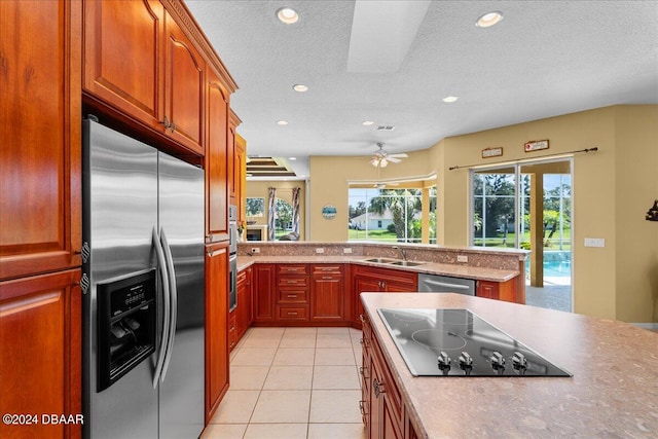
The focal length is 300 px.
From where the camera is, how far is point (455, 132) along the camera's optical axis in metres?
5.19

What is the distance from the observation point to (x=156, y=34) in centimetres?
135

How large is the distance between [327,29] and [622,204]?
4338 mm

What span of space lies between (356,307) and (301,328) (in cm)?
78

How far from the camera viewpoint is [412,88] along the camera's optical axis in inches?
134

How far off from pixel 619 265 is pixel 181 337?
201 inches

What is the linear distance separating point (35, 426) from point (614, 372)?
1.71 m

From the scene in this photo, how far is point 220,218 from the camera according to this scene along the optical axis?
2186 mm

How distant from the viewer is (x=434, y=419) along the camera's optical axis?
29.5 inches

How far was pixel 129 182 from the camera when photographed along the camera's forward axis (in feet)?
3.88

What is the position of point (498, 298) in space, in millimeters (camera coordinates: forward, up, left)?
(2904, -754, -1612)

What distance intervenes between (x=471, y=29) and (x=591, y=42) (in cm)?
111

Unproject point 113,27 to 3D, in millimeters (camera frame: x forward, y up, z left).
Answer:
(1079, 681, 763)

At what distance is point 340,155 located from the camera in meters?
6.98

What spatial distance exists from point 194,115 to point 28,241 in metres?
1.17

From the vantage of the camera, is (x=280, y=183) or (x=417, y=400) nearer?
(x=417, y=400)

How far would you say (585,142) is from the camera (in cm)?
416

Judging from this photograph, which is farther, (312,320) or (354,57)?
(312,320)

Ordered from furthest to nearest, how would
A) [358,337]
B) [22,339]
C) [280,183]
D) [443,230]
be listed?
[280,183] → [443,230] → [358,337] → [22,339]

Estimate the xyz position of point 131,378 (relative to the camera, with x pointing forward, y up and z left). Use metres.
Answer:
(1.20, -0.63, 0.78)

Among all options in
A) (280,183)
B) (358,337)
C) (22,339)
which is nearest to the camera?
(22,339)

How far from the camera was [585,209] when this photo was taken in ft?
13.7

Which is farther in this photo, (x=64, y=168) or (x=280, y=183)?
(x=280, y=183)
